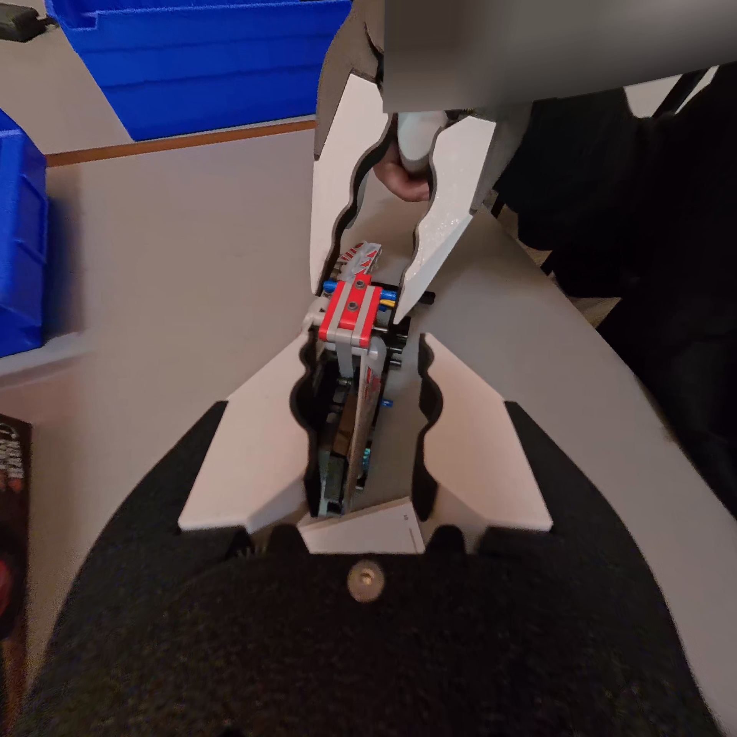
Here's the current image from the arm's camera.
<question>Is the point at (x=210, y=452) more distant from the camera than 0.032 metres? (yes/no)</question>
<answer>Yes.</answer>
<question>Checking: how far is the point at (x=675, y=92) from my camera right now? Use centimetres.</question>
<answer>45.8</answer>
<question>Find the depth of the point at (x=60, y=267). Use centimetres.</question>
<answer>26.7</answer>
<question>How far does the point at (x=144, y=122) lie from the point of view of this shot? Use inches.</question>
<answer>13.6</answer>
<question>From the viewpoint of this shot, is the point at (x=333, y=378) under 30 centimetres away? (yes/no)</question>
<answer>Yes.</answer>
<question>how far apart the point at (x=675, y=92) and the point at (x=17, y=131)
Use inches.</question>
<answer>31.7</answer>
